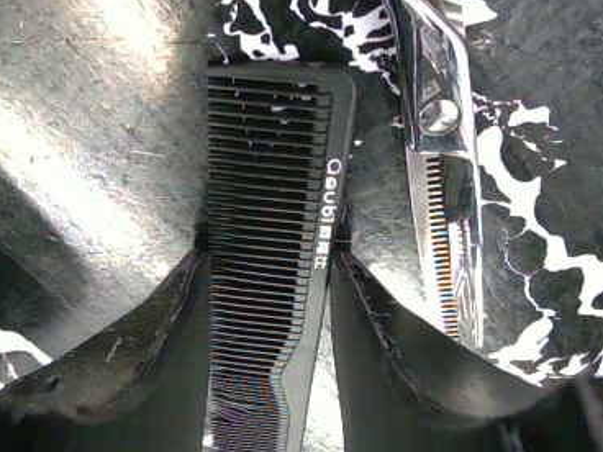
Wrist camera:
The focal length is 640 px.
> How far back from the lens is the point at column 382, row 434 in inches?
3.0 inches
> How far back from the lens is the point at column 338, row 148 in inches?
5.1 inches
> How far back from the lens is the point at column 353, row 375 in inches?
4.1 inches
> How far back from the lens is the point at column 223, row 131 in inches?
5.1 inches
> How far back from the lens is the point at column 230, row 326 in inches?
6.5 inches
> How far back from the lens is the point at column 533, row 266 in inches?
6.0 inches
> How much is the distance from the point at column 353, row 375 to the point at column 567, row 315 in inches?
3.3 inches
